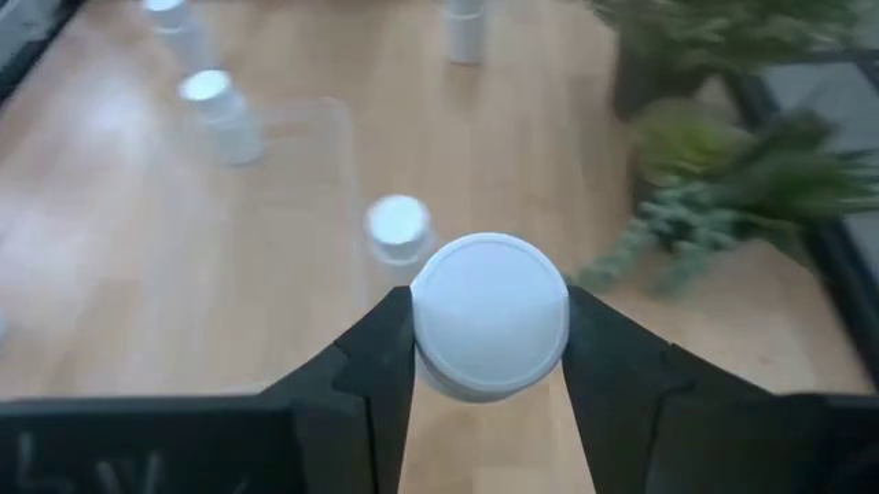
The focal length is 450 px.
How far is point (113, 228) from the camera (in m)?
0.360
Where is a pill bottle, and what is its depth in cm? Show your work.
Location: (491, 316)
Edges: (484, 234), (499, 399)
Size in pixels = sqrt((499 - 484)**2 + (399 - 234)**2) = 166 px
Real size ~ 3.6 cm
Depth = focal length * real size / size in pixels = 450 * 3.6 / 166 = 9.8 cm
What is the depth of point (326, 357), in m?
0.072
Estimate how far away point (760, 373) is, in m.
0.274
